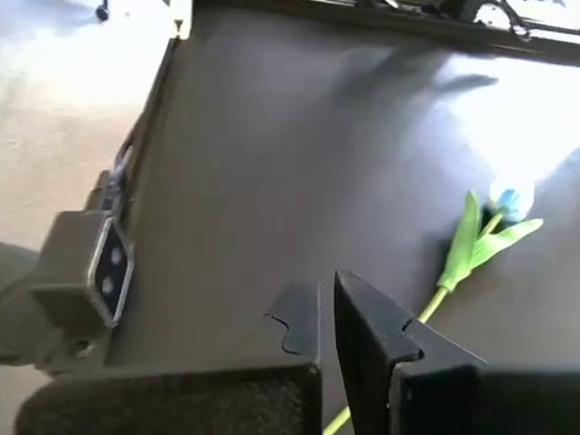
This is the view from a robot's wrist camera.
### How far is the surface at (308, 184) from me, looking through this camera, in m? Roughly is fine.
0.31 m

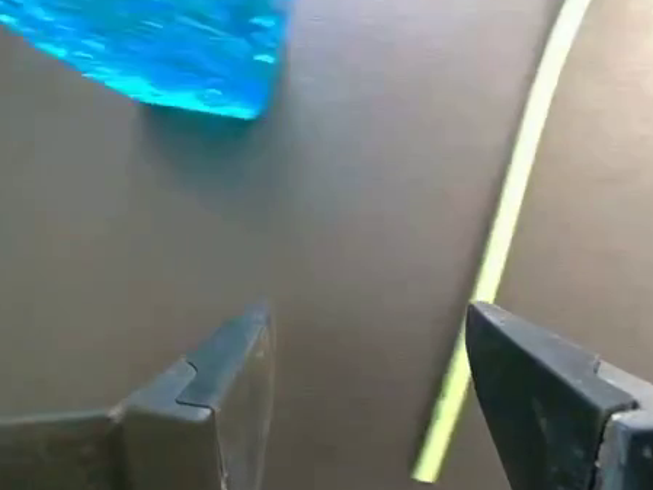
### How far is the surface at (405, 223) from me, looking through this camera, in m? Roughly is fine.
0.15 m

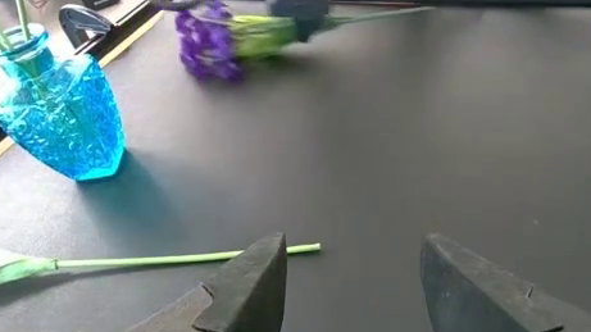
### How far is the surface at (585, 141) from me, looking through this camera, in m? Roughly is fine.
0.31 m

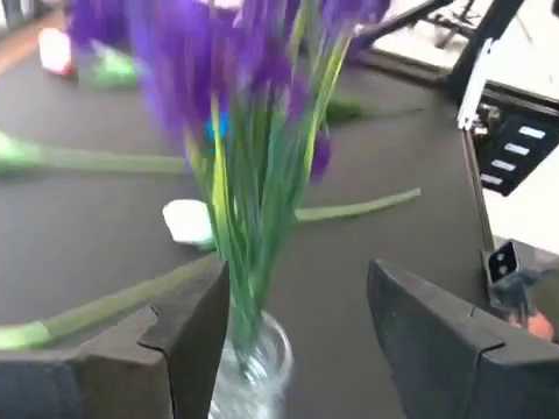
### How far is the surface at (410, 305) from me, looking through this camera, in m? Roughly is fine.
0.08 m

